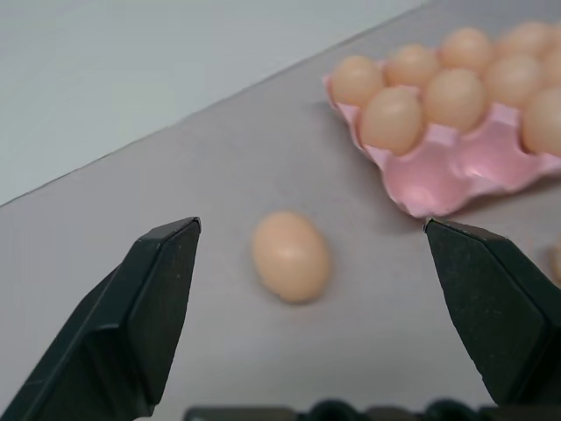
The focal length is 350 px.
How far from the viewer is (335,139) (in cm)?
25.4

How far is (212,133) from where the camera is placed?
268 millimetres

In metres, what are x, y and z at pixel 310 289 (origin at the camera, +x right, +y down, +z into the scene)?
(0.014, 0.036, 0.159)

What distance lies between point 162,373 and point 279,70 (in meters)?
0.296

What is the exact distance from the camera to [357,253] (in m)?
0.193

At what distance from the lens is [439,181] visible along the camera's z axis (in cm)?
20.3

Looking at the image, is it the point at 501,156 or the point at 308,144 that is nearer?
the point at 501,156

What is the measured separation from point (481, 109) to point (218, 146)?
176 mm

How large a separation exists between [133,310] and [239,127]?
224 millimetres

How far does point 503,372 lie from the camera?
7.0 cm

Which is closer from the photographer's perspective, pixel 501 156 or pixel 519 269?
pixel 519 269

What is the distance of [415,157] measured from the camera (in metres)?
0.206

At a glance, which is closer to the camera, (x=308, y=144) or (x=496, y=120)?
(x=496, y=120)

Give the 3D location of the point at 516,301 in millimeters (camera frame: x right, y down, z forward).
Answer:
(45, 17, 66)

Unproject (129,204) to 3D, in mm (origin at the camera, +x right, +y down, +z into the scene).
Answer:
(-100, -5, 228)

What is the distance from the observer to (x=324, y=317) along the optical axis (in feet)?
0.563

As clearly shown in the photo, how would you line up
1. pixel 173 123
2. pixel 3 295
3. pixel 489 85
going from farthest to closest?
pixel 173 123 → pixel 489 85 → pixel 3 295

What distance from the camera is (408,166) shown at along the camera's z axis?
0.204 m

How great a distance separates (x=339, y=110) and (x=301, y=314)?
0.145 m

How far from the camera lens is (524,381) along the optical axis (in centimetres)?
6.4

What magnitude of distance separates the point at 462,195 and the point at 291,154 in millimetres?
113

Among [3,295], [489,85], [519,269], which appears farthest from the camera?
[489,85]

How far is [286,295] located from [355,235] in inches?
2.34
